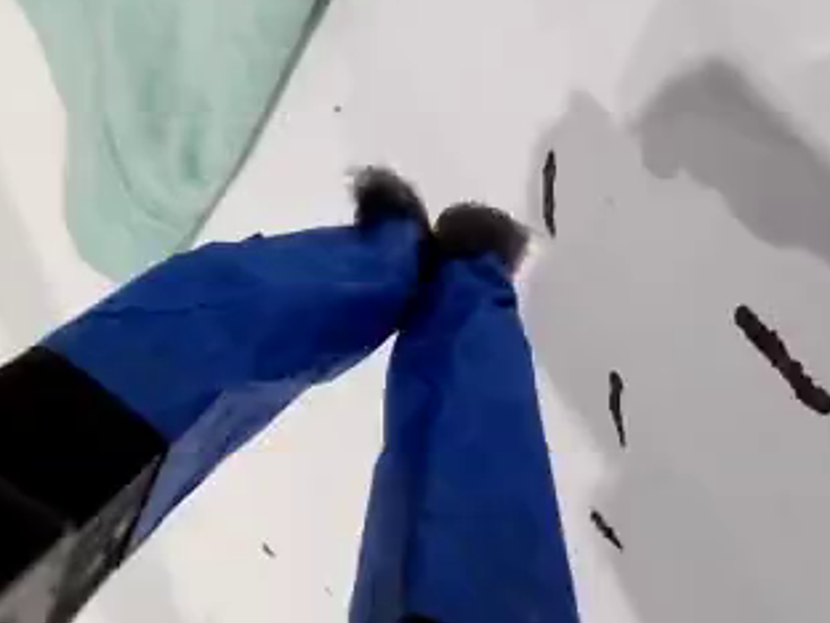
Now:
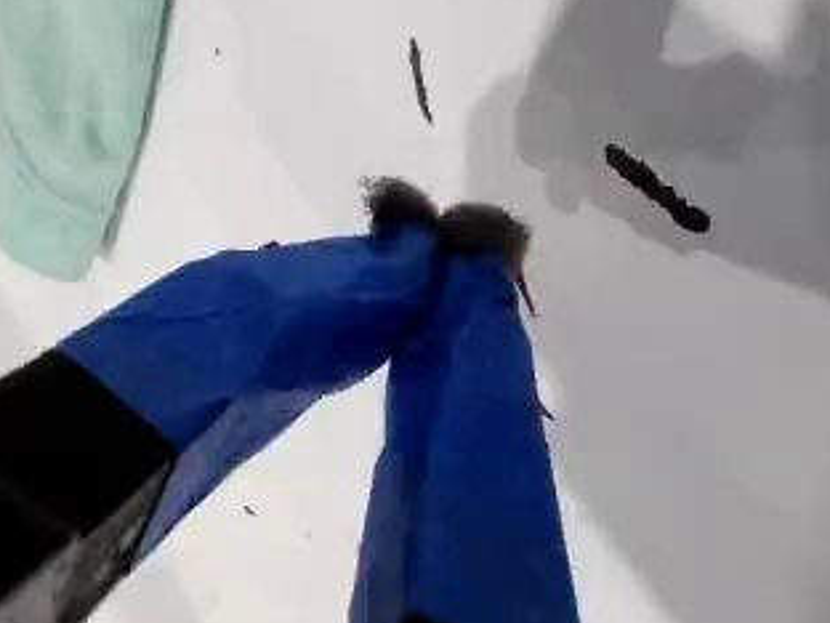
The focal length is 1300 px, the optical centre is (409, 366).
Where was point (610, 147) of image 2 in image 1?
[740, 309]
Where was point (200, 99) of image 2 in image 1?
[313, 154]
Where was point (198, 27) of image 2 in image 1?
[327, 86]
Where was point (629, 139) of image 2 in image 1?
[766, 313]
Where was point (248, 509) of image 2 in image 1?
[274, 552]
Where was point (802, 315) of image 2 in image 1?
out of view
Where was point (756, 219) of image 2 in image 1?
out of view
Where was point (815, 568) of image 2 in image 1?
out of view
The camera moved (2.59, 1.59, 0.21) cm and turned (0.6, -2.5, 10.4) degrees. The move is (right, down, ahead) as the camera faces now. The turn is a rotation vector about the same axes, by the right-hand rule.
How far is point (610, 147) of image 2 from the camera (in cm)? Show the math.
In image 1: (740, 309)
Lens distortion: small
Without the rotation = (740, 309) rotated by (-0.6, 2.5, -10.4) degrees = (786, 257)
Parallax in x = 786 - 610 = 176 px
Pixels from centre = 786 - 409 = 377 px
Depth = (focal length · move right - pixels from centre · move ahead) / parallax = (1300 · 2.59 - 377 · 0.21) / 176 = (3367 - 79.17) / 176 = 3287.83 / 176 = 18.7 cm
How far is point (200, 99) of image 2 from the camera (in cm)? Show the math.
In image 1: (313, 154)
Lens distortion: small
Without the rotation = (313, 154) rotated by (-0.6, 2.5, -10.4) degrees = (334, 184)
Parallax in x = 334 - 200 = 134 px
Pixels from centre = 334 - 409 = -75 px
Depth = (focal length · move right - pixels from centre · move ahead) / parallax = (1300 · 2.59 - (-75) · 0.21) / 134 = (3367 - (-15.75)) / 134 = 3382.75 / 134 = 25.2 cm
